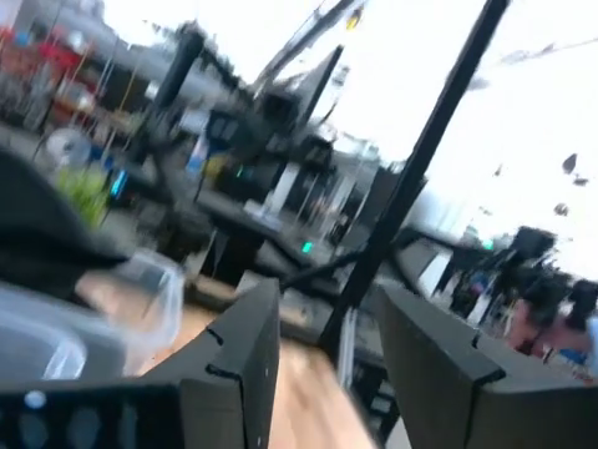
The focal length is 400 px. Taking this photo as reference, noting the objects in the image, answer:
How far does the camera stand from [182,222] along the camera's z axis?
715mm

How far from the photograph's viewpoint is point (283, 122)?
584mm

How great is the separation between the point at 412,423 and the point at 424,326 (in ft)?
0.072

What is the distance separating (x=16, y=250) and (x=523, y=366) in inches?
14.56

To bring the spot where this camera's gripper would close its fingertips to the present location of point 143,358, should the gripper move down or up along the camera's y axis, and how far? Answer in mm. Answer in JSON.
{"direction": "down", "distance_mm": 74}

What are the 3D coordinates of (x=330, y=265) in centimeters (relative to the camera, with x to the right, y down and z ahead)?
(5.9, 7.5, 74.7)

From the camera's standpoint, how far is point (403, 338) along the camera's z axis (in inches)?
3.49

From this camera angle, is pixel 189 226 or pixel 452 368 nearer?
pixel 452 368

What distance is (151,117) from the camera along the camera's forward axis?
0.832 m

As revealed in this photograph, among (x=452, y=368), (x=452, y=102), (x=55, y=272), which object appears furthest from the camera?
(x=452, y=102)

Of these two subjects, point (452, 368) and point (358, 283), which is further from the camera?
point (358, 283)

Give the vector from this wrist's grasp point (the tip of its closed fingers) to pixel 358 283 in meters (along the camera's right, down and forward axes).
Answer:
(0.101, 0.091, 0.649)

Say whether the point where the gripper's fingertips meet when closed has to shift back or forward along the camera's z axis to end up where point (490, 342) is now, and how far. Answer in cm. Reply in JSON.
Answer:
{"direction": "back", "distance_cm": 3.7}

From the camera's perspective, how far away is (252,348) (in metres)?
0.068

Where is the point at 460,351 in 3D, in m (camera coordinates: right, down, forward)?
(0.028, 0.022, 0.069)

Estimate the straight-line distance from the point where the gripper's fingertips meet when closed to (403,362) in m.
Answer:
0.027

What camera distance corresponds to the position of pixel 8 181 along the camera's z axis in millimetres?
318

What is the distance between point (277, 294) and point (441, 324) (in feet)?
0.122

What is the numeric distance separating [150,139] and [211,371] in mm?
869

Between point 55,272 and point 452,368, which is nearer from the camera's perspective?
point 452,368

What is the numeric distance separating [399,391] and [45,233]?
0.338 meters

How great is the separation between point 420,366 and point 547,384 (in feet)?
0.087

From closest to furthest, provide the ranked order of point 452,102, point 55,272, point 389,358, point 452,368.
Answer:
point 452,368, point 389,358, point 55,272, point 452,102

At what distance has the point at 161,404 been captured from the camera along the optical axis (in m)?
0.035

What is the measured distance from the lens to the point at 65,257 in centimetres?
34.4

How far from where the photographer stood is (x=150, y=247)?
0.725 metres

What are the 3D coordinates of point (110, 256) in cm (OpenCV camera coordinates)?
(-16.9, 2.9, 35.9)
